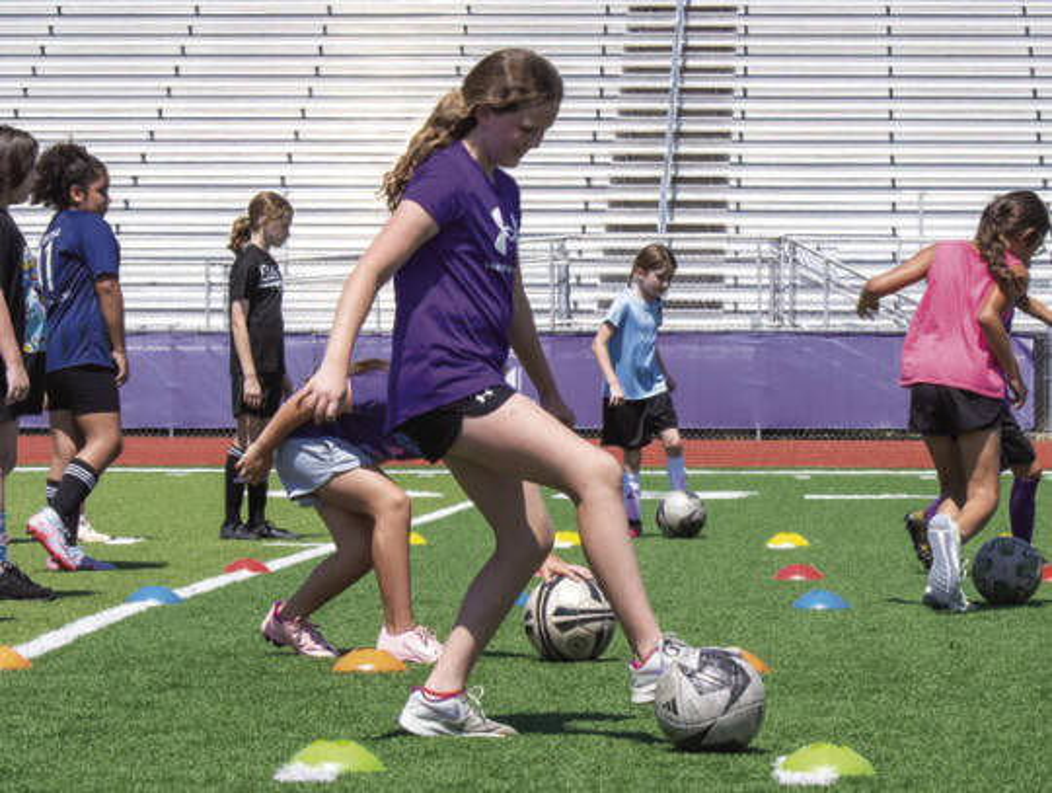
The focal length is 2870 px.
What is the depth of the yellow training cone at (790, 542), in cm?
1579.3
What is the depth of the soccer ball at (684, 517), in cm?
1653.3
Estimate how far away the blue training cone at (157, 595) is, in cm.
1148.5
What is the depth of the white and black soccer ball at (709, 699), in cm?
644.6
